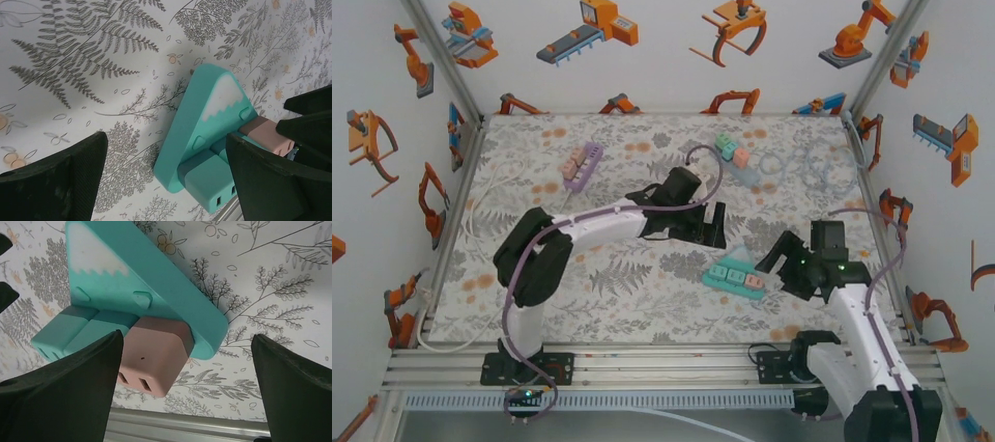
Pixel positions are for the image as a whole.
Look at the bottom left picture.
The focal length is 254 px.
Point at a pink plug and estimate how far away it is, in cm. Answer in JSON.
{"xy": [153, 357], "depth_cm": 15.1}
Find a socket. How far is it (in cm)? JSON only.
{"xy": [137, 274], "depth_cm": 16.2}
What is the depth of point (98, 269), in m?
0.176
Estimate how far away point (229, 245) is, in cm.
17.0
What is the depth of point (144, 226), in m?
0.195
